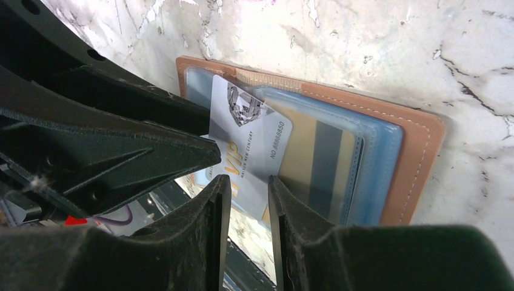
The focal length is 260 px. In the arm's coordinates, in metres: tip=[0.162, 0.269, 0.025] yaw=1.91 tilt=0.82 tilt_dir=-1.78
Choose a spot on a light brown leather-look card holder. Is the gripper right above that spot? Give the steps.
Light brown leather-look card holder: at (422, 124)
Spot straight below the gripper: (259, 174)
Error right in the picture ≈ 0.073 m
Error up in the picture ≈ 0.050 m
Picture right, in the arm's axes = (cos(yaw), sin(yaw)) = (cos(1.91), sin(1.91)) = (-0.333, 0.943)
Picture up, in the arm's axes = (-sin(yaw), cos(yaw)) = (-0.943, -0.333)
Move = error right × picture right + error up × picture up = 0.073 × (-0.333, 0.943) + 0.050 × (-0.943, -0.333) = (-0.071, 0.052) m
Goal = tip + move = (0.162, 0.269) + (-0.071, 0.052) = (0.091, 0.321) m
Length of the move = √((-0.071)² + 0.052²) = 0.088 m
Lined up (within 0.02 m)? 0.088 ≥ 0.02, so no
